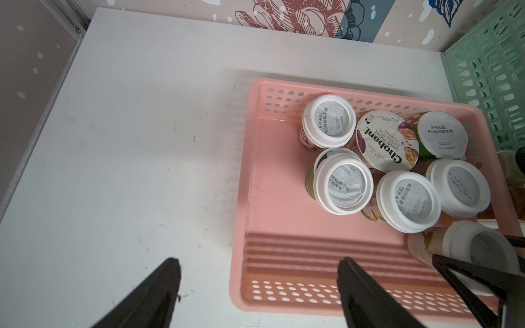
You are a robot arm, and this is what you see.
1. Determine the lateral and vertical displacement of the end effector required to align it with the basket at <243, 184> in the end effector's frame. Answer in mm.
The alignment correction needed for the basket at <243, 184> in the end effector's frame is 18 millimeters to the left and 29 millimeters down.
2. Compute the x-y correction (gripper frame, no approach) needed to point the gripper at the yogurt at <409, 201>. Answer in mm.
In gripper coordinates, pointing the fingers straight at the yogurt at <409, 201> calls for a shift of 186 millimeters to the right and 57 millimeters down.
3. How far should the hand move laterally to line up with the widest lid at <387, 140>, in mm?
189 millimeters to the right to line up with the widest lid at <387, 140>.
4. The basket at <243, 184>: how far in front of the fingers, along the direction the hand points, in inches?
Roughly 4.4 inches ahead of the tips.
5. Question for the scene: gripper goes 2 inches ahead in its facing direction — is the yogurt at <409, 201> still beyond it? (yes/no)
Yes
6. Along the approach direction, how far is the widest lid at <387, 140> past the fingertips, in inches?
Estimated 7.5 inches.
